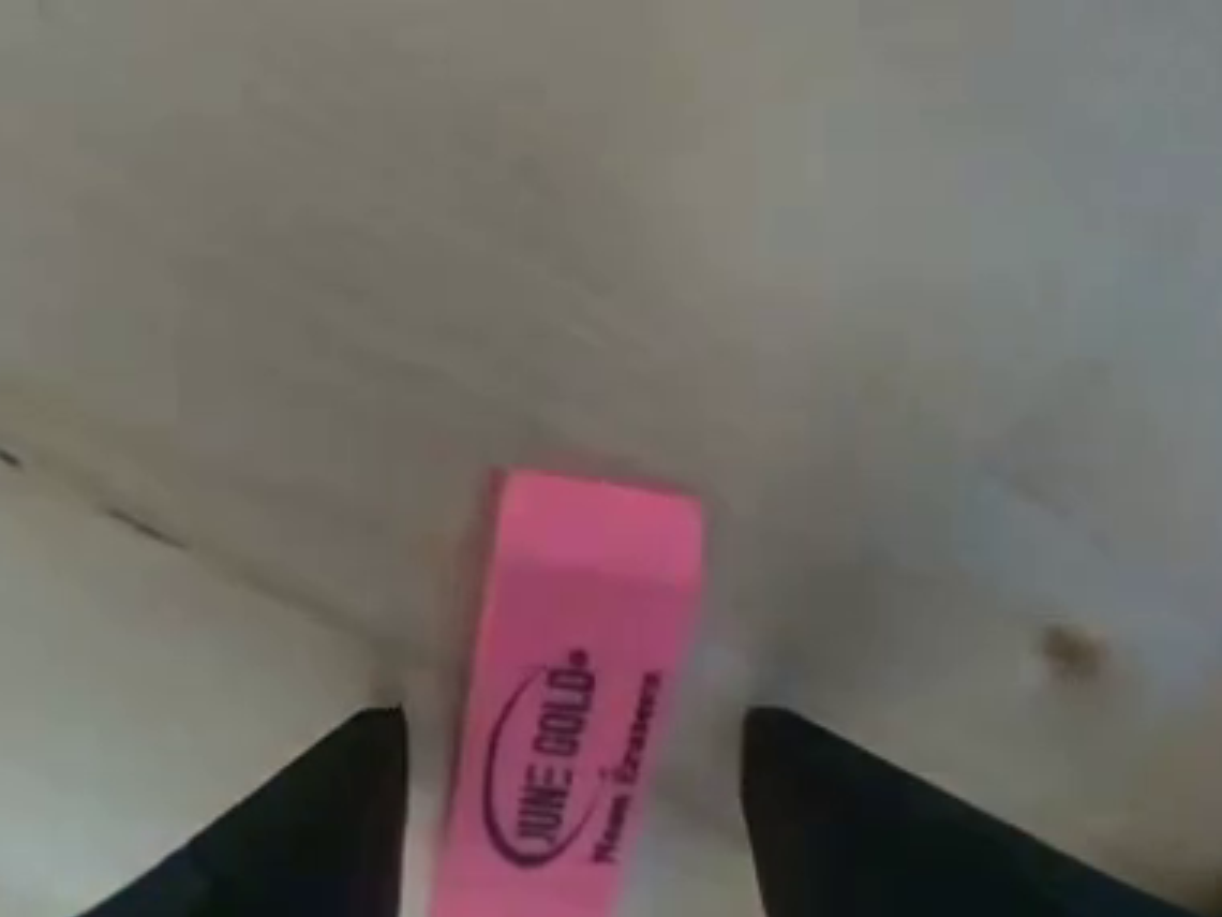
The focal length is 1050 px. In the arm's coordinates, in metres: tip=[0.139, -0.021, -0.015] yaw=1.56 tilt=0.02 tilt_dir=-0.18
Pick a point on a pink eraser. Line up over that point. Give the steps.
Pink eraser: pixel (570, 715)
Where the gripper would land: (592, 752)
Gap right in the picture ≈ -0.003 m
Gap up in the picture ≈ 0.008 m
Picture right, in the arm's axes = (cos(yaw), sin(yaw)) = (cos(1.56), sin(1.56)) = (0.011, 1.000)
Picture up, in the arm's axes = (-sin(yaw), cos(yaw)) = (-1.000, 0.011)
Move = gap right * picture right + gap up * picture up = -0.003 * (0.011, 1.000) + 0.008 * (-1.000, 0.011) = (-0.008, -0.003) m
Target = tip + move = (0.139, -0.021) + (-0.008, -0.003) = (0.131, -0.024) m
Distance to move = sqrt((-0.008)^2 + (-0.003)^2) = 0.009 m
Lined up already (within 0.02 m)? 0.009 < 0.02, so yes
